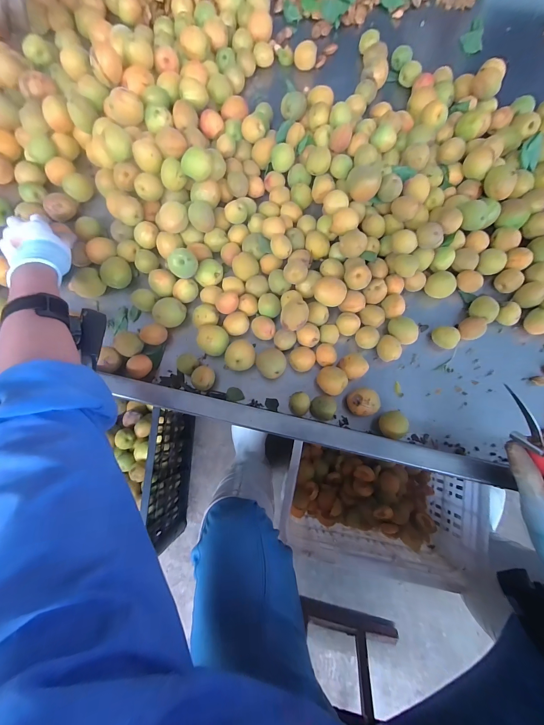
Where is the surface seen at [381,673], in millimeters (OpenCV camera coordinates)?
(256, 730, 685)

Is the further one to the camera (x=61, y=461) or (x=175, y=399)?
(x=175, y=399)

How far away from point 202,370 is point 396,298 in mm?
301

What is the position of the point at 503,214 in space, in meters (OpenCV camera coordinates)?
(0.371, -0.237, 0.470)

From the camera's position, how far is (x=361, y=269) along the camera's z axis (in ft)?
1.355

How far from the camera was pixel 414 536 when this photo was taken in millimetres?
611

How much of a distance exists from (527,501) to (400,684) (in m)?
0.713

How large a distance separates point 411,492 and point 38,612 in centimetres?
64.8

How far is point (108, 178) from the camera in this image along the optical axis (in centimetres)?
47.6

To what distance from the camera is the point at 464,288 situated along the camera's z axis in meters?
0.461

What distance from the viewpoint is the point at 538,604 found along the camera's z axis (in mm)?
313

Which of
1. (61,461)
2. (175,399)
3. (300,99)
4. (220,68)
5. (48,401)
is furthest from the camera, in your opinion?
(220,68)

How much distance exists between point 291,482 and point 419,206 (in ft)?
1.645

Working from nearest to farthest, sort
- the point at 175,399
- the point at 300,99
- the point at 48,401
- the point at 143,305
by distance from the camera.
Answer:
the point at 48,401 → the point at 175,399 → the point at 143,305 → the point at 300,99

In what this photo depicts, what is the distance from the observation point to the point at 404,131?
0.483 metres

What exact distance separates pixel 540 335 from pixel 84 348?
644mm

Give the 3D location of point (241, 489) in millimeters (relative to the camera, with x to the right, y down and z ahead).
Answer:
(-49, 203, 468)

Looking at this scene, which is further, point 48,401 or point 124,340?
point 124,340

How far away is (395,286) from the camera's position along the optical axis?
0.439 meters

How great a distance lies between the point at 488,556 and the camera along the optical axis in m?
0.490

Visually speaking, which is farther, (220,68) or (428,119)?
(220,68)

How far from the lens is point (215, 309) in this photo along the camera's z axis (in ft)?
1.436

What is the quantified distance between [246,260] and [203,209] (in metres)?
0.102
